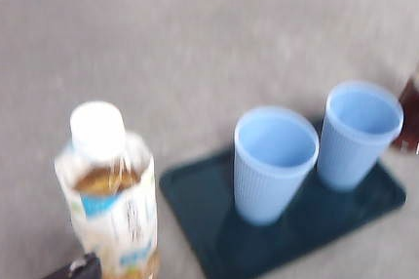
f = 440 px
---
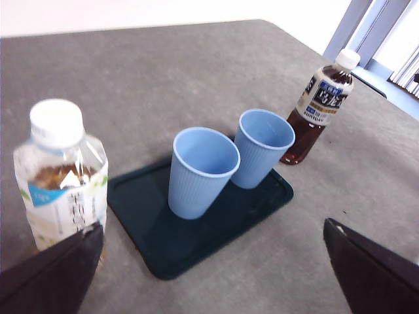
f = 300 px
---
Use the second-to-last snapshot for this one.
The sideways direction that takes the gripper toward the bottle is left.
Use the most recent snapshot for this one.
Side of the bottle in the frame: right.
